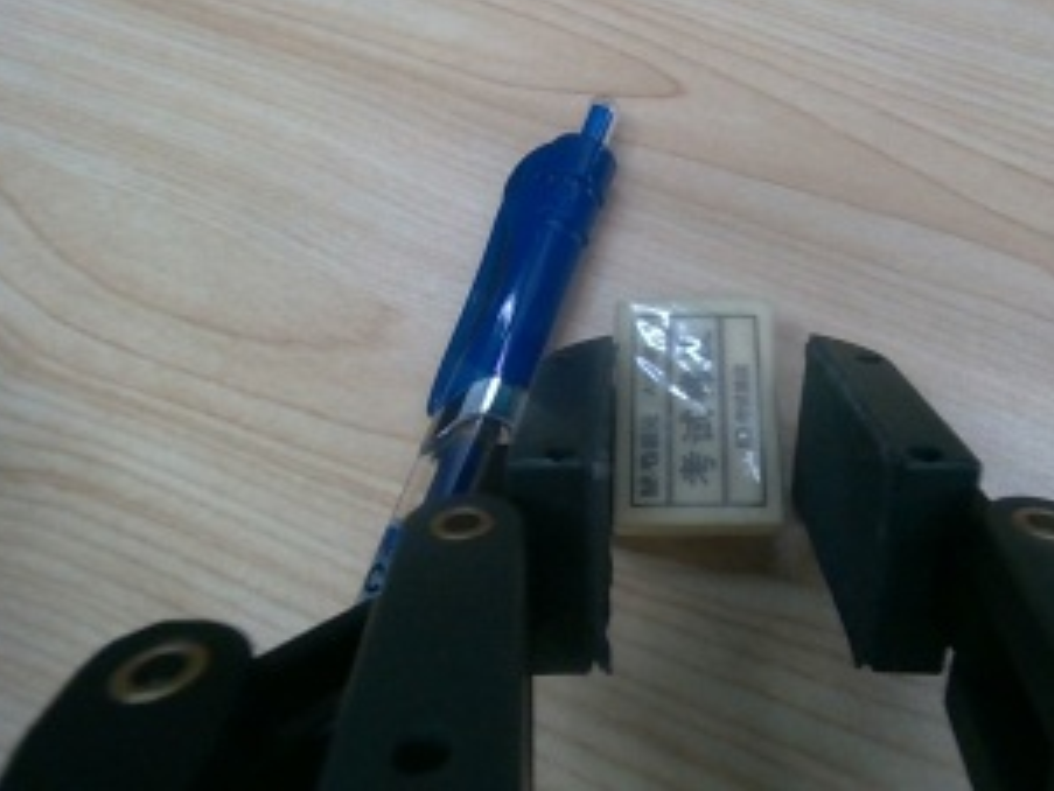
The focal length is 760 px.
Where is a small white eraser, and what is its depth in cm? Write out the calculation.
Pixel: (698, 484)
Edges: (698, 302), (698, 533)
Size in the image = 533 − 302 = 231 px
Physical size ≈ 2.9 cm
Distance = focal length × physical size ÷ size in the image = 760 × 2.9 ÷ 231 = 9.5 cm
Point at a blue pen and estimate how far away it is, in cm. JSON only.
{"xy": [565, 173], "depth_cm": 12.2}
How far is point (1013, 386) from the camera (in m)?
0.115
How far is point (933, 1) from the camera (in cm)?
14.3
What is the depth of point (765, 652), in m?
0.102
